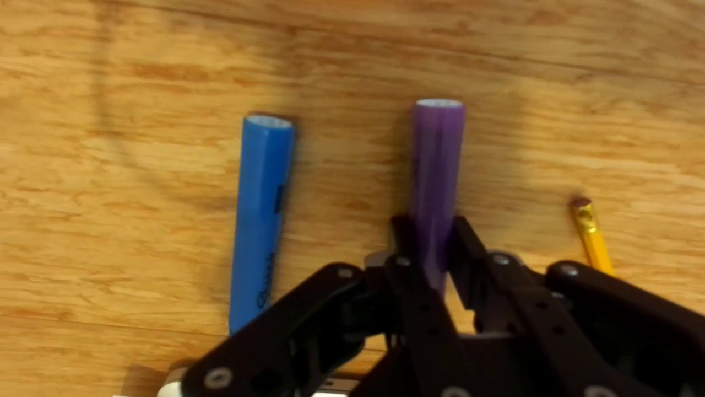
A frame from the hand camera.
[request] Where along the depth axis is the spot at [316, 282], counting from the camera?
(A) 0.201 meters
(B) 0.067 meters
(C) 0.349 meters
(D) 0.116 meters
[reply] (D) 0.116 meters
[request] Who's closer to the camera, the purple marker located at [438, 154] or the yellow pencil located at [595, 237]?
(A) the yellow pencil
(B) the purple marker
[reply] (B) the purple marker
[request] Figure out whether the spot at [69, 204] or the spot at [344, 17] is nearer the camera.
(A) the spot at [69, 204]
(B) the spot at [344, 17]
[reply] (B) the spot at [344, 17]
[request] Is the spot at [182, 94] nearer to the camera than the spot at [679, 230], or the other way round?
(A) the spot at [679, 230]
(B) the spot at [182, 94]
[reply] (B) the spot at [182, 94]
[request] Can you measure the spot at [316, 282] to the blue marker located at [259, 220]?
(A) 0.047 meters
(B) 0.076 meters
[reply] (A) 0.047 meters
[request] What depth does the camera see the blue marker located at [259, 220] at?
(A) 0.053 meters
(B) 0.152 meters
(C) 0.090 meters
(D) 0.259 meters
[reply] (B) 0.152 meters
